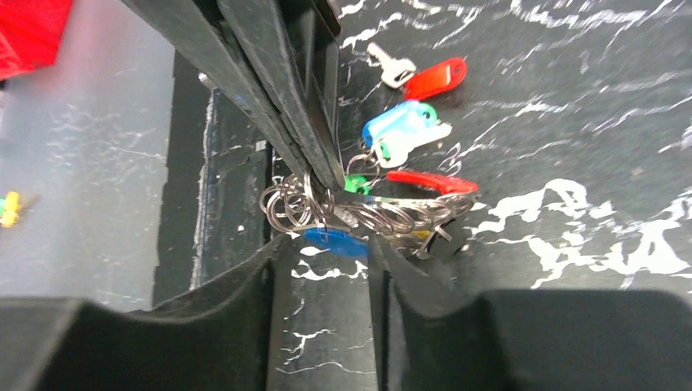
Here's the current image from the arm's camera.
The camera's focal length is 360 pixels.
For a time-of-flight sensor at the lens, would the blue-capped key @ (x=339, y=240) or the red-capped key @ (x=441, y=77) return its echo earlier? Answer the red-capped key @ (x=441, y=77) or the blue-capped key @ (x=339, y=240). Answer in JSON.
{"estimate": "the blue-capped key"}
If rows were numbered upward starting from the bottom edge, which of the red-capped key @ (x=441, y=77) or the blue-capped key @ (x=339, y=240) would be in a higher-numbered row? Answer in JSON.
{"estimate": "the red-capped key"}
